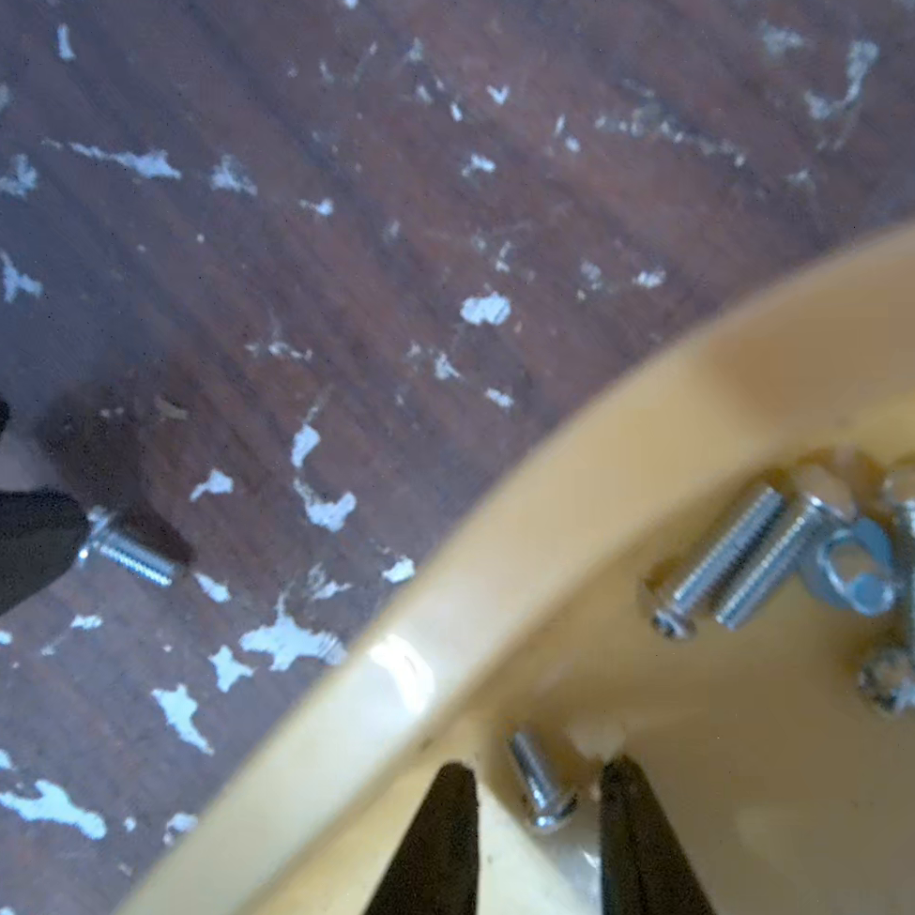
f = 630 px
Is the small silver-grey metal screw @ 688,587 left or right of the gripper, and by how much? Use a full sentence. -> Lining my fingers up with the small silver-grey metal screw @ 688,587 takes a sideways move of 22 millimetres to the right.
